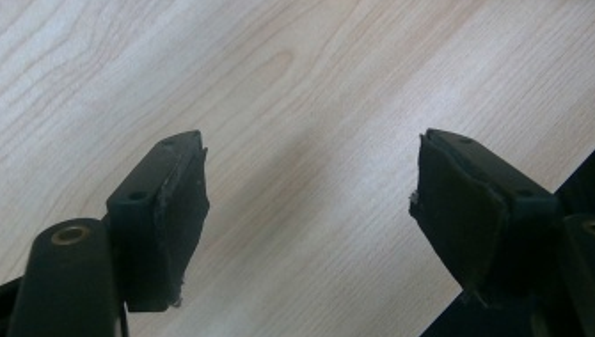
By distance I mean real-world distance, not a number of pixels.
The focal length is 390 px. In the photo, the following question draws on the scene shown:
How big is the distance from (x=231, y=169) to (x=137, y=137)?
4.0 centimetres

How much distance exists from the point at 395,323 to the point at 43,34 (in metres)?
0.190

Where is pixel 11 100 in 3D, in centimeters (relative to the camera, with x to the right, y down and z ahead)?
(-11.4, -2.7, 14.9)

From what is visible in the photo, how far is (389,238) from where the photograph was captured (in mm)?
168

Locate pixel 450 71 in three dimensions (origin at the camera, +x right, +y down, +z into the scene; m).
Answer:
(0.066, -0.042, 0.169)

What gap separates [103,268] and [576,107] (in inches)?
7.83

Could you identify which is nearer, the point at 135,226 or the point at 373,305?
the point at 135,226

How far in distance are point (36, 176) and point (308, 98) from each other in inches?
4.52

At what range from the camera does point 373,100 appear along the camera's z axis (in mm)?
166

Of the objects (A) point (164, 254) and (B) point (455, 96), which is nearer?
(A) point (164, 254)

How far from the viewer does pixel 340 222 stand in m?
0.166

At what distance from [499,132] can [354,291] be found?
9.5cm

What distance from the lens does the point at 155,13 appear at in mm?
154

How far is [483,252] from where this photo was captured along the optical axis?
7.9 cm

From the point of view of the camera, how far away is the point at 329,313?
16.7 centimetres

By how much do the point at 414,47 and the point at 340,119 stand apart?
0.045m

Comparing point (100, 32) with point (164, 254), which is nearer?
point (164, 254)

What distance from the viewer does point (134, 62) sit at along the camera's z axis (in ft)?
0.505

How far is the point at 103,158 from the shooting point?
154 mm

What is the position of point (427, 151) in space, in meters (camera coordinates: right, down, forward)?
(0.034, -0.004, 0.102)

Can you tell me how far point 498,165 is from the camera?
86 millimetres
